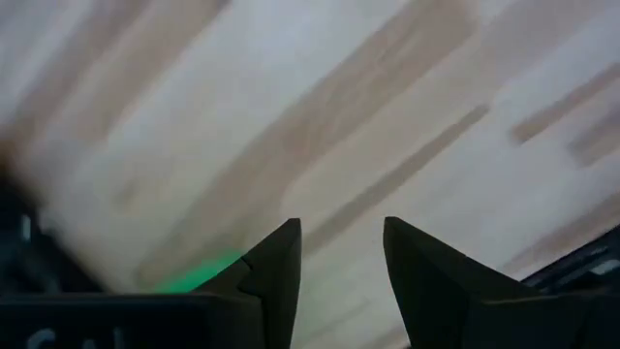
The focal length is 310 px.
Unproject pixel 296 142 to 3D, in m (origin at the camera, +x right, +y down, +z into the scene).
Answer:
(-0.013, -0.030, 0.262)

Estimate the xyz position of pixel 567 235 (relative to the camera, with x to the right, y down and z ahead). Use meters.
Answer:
(0.213, 0.048, 0.259)

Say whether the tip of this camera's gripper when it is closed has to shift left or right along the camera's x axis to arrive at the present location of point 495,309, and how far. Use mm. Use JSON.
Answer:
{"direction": "right", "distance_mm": 20}

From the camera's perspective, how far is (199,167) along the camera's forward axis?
27.6 centimetres

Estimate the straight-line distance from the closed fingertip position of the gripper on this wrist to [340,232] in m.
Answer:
0.172

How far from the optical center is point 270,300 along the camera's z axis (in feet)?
0.206

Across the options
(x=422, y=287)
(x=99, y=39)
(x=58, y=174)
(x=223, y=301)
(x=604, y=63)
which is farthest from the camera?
(x=58, y=174)

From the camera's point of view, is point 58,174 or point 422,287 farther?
point 58,174

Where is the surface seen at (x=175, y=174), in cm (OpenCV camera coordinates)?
(-12.2, -0.3, 28.0)

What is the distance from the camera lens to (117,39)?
255 mm

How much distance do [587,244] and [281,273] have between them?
0.996 feet

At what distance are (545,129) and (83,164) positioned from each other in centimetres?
39.5

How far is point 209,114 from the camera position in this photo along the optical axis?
264mm

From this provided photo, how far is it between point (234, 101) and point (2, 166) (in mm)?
238

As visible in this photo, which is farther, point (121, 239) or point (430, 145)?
point (121, 239)

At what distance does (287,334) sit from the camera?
0.081 metres

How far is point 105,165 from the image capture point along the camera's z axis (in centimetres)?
28.4

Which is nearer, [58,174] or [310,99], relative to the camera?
[310,99]

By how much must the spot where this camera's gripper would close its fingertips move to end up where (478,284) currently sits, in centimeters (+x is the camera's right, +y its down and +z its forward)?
(2.2, 0.2, -4.8)

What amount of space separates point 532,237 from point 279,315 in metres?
0.273

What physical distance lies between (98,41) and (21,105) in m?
0.098

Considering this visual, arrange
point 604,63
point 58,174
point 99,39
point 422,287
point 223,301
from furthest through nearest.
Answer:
point 58,174
point 99,39
point 604,63
point 422,287
point 223,301

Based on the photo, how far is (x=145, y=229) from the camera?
11.69 inches

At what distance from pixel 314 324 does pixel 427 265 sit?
0.264 metres

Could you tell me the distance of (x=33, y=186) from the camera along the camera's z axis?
29.7cm

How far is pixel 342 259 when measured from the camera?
0.934ft

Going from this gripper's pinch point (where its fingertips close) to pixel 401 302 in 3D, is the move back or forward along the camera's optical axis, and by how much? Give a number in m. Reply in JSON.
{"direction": "back", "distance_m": 0.019}
